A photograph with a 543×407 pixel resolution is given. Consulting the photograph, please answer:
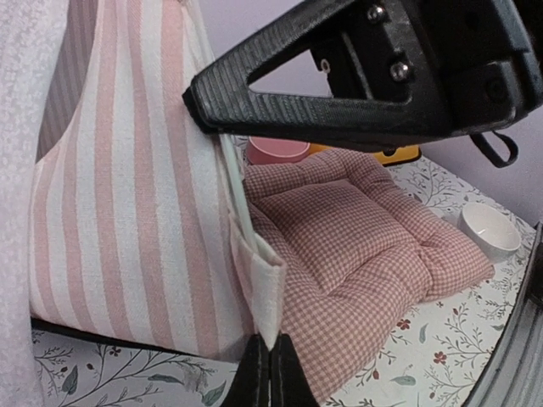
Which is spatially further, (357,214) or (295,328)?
(357,214)

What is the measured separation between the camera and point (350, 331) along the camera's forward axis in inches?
9.10

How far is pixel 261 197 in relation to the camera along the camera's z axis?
1.367 ft

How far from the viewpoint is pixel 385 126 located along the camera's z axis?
0.254 feet

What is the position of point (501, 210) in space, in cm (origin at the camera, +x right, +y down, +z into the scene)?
(52.8, 2.5, 51.3)

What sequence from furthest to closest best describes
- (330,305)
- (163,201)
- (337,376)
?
(330,305) → (337,376) → (163,201)

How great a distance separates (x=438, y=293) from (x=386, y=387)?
0.136 meters

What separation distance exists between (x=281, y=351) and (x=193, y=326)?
3.9 centimetres

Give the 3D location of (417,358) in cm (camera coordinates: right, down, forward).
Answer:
(16.5, 17.6, 25.9)

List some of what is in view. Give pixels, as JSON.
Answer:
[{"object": "corner pocket", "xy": [265, 284]}]

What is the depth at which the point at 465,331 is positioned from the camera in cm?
28.2

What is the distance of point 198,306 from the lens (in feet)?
0.327

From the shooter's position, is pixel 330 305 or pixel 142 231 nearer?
pixel 142 231

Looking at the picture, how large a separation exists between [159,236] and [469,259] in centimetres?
37.5

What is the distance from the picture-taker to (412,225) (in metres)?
0.380

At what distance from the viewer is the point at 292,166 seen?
1.504ft

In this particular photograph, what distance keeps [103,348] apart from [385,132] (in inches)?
12.24

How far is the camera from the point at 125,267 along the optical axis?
9.3cm
